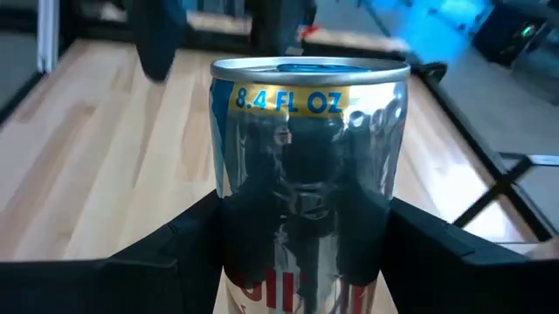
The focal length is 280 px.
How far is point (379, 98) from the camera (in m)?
0.065
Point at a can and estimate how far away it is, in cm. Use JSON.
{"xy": [307, 114], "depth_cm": 6.3}
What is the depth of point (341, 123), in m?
0.064
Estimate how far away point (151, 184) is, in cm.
35.0
